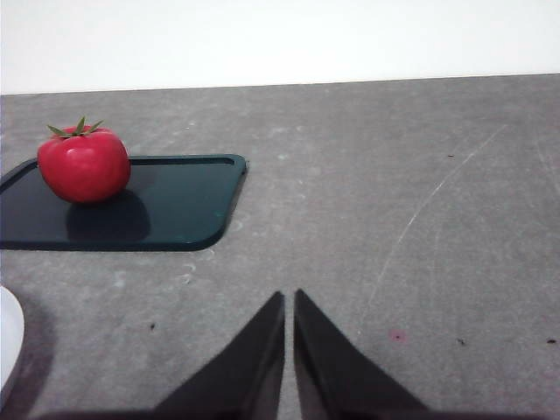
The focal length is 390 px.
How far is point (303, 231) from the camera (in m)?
0.341
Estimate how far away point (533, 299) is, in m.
0.264
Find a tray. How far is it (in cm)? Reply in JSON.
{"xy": [176, 205], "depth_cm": 37.9}
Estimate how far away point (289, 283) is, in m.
0.290
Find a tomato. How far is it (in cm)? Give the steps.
Pixel: (84, 165)
Edges: (75, 127), (92, 202)
Apparent size = √((92 − 75)² + (202 − 127)²) = 77 px
Physical size ≈ 7.5 cm
Depth = focal length × physical size / apparent size = 390 × 7.5 / 77 = 38.0 cm
